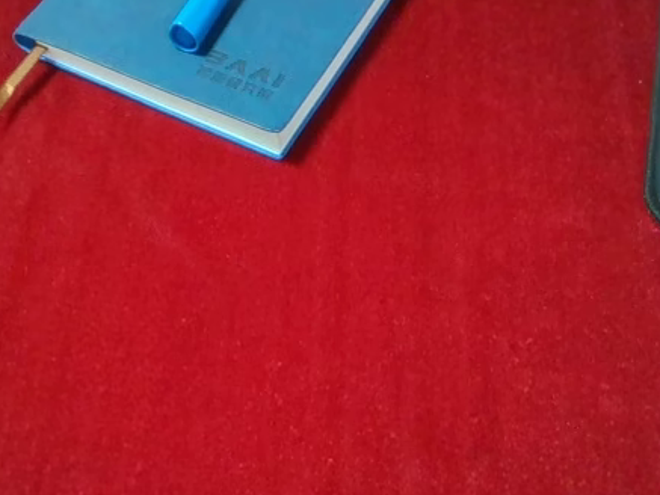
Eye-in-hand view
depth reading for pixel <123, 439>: 37 cm
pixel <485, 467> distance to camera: 36 cm
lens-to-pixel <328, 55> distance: 47 cm
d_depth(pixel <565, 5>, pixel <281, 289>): 10 cm
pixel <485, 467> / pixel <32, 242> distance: 23 cm
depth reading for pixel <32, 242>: 43 cm
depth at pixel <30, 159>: 46 cm
